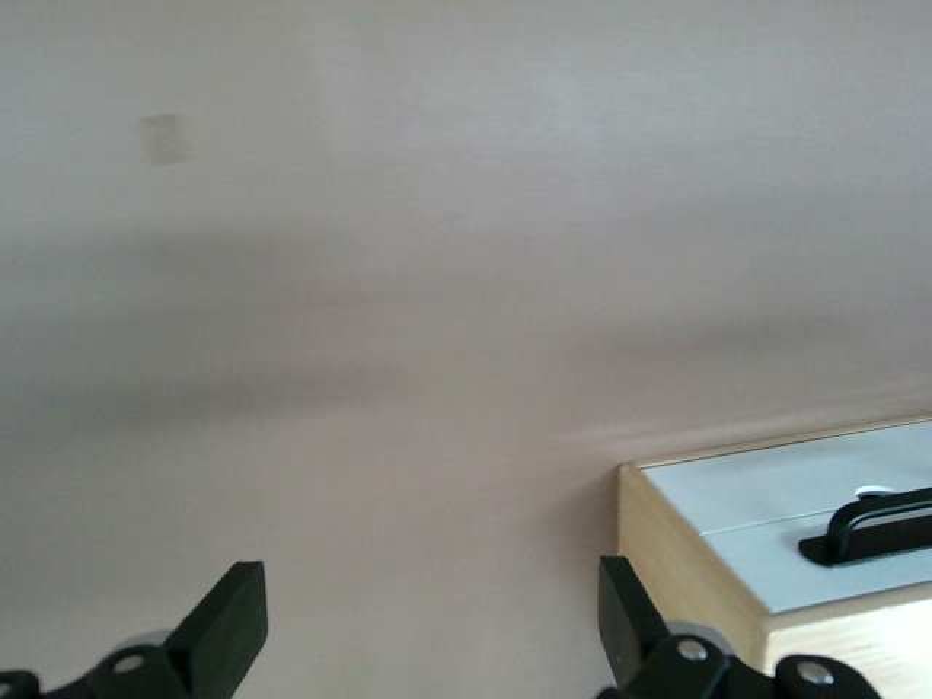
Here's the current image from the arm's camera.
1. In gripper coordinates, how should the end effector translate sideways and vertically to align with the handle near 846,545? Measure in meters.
The in-plane displacement from the gripper axis to the handle near 846,545 amounts to 0.270 meters to the right and 0.088 meters down.
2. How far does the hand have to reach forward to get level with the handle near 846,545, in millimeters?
Ignoring sideways offset, the handle near 846,545 is ahead of the fingertips along the gripper's axis by 216 millimeters.
